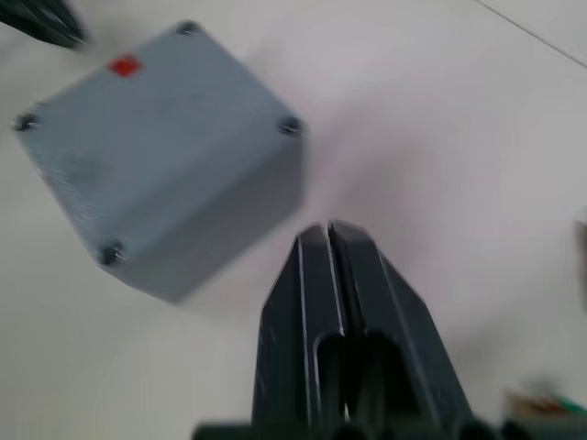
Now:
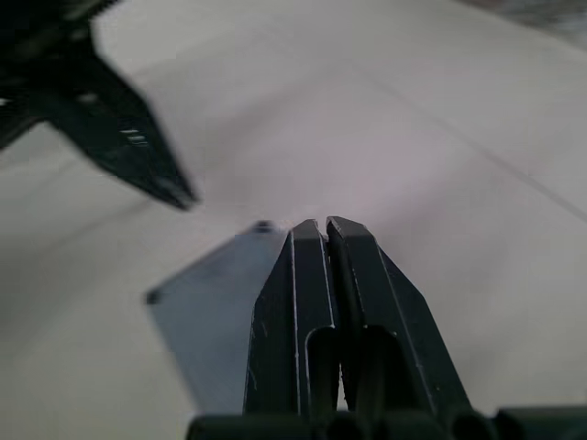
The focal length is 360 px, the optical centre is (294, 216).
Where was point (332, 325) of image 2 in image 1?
on the gripper
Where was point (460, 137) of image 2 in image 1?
out of view
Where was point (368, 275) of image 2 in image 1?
on the gripper
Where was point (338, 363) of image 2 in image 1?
on the gripper
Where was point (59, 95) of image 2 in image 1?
out of view
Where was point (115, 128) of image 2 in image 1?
out of view
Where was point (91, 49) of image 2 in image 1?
out of view
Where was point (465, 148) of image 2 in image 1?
out of view
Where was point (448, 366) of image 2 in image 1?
on the gripper
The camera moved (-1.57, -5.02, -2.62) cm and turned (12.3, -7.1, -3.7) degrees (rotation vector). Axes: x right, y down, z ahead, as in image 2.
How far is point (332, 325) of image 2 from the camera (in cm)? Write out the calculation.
Same point in image 1: it moves with the camera, so can't triangulate
Depth by eye ≈ 5.9 cm
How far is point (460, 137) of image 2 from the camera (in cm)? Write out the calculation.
Same point in image 1: out of view, so can't triangulate
Depth by eye ≈ 24.8 cm
